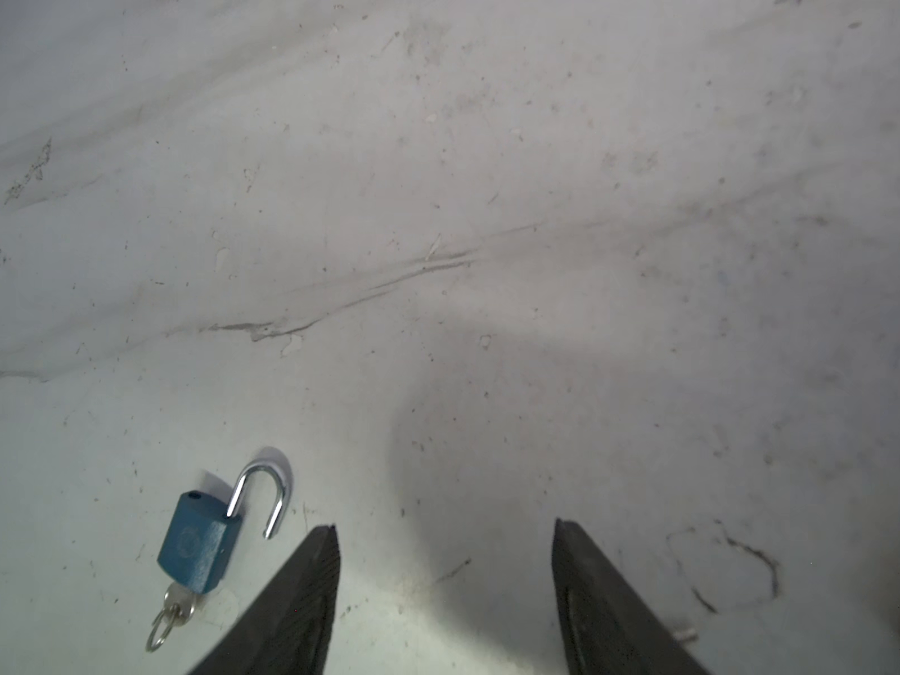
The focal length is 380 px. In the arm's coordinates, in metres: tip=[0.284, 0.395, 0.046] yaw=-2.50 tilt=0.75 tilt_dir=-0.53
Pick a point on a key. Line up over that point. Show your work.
Key: pixel (179, 599)
Spot straight below the gripper: (465, 516)
Error right in the image ≈ -0.109 m
Error up in the image ≈ -0.034 m
Image right, in the arm's axes = (cos(yaw), sin(yaw)) = (cos(-2.50), sin(-2.50)) = (-0.801, -0.598)
Image up, in the arm's axes = (-sin(yaw), cos(yaw)) = (0.598, -0.801)
Move = error right × image right + error up × image up = -0.109 × (-0.801, -0.598) + (-0.034) × (0.598, -0.801) = (0.067, 0.092) m
Target = tip + move = (0.284, 0.395) + (0.067, 0.092) = (0.351, 0.487) m
Length of the move = √(0.067² + 0.092²) = 0.114 m
Lined up already (within 0.02 m)? 0.114 ≥ 0.02, so no
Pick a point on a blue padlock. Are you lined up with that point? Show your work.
Blue padlock: pixel (193, 545)
Spot straight below the gripper: (465, 516)
Error right in the image ≈ -0.097 m
Error up in the image ≈ -0.013 m
Image right, in the arm's axes = (cos(yaw), sin(yaw)) = (cos(-2.50), sin(-2.50)) = (-0.801, -0.598)
Image up, in the arm's axes = (-sin(yaw), cos(yaw)) = (0.598, -0.801)
Move = error right × image right + error up × image up = -0.097 × (-0.801, -0.598) + (-0.013) × (0.598, -0.801) = (0.070, 0.068) m
Target = tip + move = (0.284, 0.395) + (0.070, 0.068) = (0.354, 0.463) m
Length of the move = √(0.070² + 0.068²) = 0.098 m
Lined up (within 0.02 m)? 0.098 ≥ 0.02, so no
